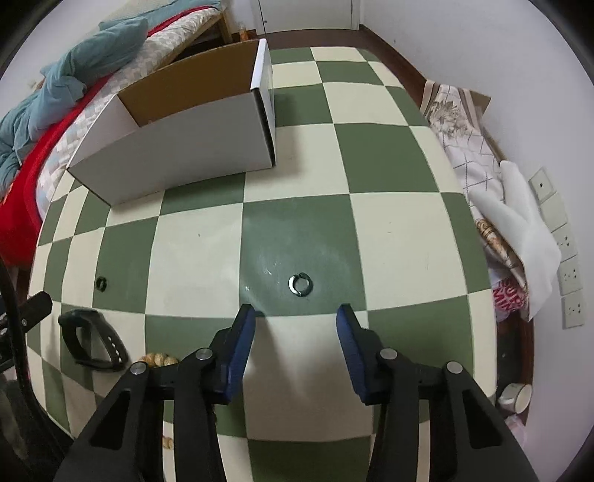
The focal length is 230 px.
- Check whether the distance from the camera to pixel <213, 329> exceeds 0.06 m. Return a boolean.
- True
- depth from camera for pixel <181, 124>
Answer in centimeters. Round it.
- 11 cm or so.
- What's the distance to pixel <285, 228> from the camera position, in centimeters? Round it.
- Somewhere near 15 cm.
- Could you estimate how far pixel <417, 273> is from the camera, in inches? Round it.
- Its depth is about 5 in.
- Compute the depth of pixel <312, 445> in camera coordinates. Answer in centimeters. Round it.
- 10 cm, roughly.
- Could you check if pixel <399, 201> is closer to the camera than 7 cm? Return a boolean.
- False
